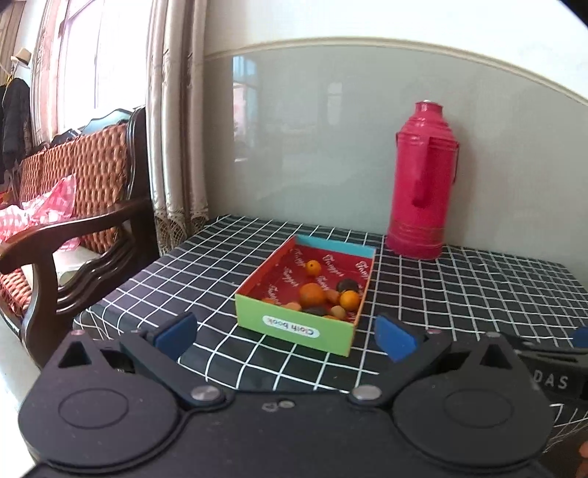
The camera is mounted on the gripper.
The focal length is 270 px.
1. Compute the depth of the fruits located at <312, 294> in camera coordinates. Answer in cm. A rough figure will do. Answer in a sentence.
The fruits located at <312, 294> appears at a camera distance of 41 centimeters.
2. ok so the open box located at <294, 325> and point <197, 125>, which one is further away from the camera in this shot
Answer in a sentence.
Of the open box located at <294, 325> and point <197, 125>, the one with the larger depth is point <197, 125>.
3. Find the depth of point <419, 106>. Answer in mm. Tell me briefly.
Point <419, 106> appears at a camera distance of 500 millimeters.
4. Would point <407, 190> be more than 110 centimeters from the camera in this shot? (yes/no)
no
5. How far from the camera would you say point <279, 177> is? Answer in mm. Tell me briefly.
The depth of point <279, 177> is 787 millimeters.
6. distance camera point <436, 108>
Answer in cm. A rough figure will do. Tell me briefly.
The distance from the camera to point <436, 108> is 48 centimeters.
